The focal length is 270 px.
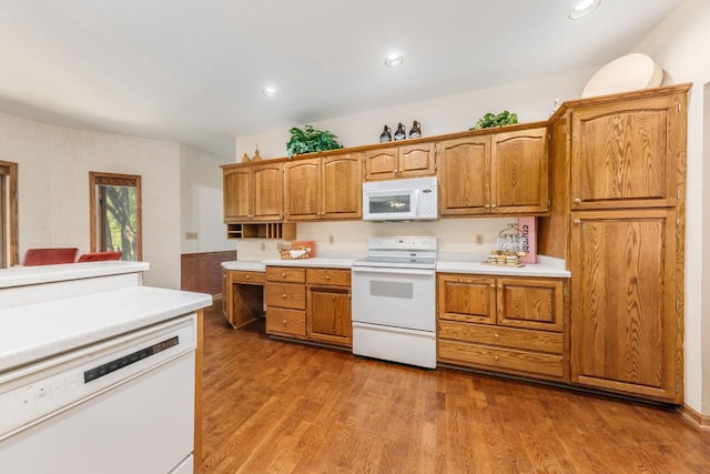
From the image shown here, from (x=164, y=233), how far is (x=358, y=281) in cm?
374

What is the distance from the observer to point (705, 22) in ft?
5.43

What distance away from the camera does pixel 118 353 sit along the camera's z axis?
875 millimetres

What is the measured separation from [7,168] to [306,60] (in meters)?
4.16

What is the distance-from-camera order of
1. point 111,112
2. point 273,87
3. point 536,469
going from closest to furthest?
point 536,469, point 273,87, point 111,112

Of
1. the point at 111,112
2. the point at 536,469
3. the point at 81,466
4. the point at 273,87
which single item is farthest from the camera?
the point at 111,112

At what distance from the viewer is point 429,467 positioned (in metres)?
1.40

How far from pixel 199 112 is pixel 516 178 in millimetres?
3649

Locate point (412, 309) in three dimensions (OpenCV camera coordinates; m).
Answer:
(0.52, 0.65, 2.45)

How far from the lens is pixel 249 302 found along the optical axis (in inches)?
148

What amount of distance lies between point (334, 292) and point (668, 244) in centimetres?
255

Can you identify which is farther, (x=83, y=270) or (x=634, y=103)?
(x=634, y=103)

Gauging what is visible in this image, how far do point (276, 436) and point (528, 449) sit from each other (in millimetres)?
1441

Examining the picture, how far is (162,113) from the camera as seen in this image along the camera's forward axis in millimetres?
3416

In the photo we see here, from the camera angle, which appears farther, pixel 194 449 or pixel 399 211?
pixel 399 211

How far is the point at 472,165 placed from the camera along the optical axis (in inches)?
100.0

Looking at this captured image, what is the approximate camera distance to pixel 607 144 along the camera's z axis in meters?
1.91

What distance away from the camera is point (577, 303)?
200 cm

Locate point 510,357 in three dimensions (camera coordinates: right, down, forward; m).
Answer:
(1.25, 0.97, 2.18)

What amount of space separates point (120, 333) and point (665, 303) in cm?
297

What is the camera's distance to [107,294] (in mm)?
1291

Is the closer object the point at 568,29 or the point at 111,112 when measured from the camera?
the point at 568,29

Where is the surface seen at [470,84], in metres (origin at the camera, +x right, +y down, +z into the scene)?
(1.17, -1.53, 2.73)
